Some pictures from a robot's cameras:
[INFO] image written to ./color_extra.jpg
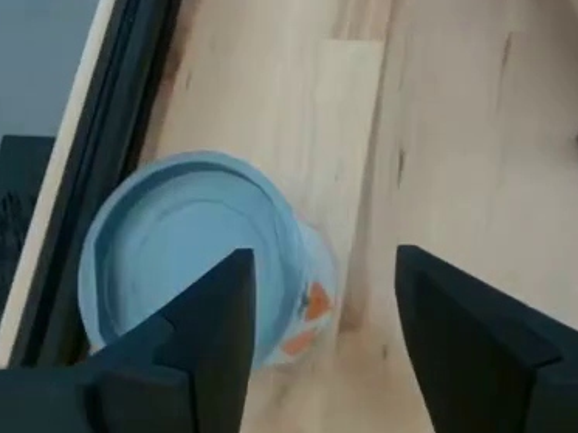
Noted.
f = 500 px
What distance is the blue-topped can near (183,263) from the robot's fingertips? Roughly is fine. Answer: About 6 cm.
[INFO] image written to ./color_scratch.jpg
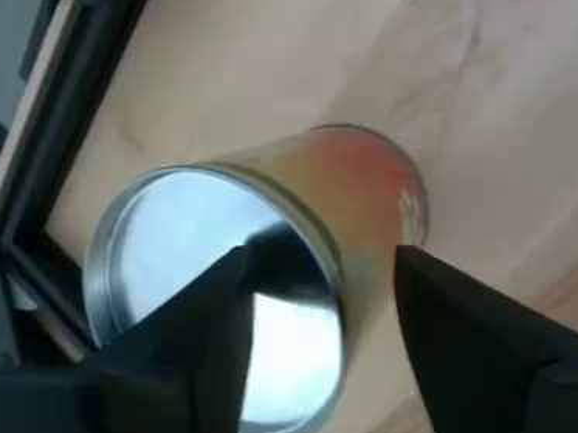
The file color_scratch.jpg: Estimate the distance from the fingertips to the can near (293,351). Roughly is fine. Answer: About 2 cm.
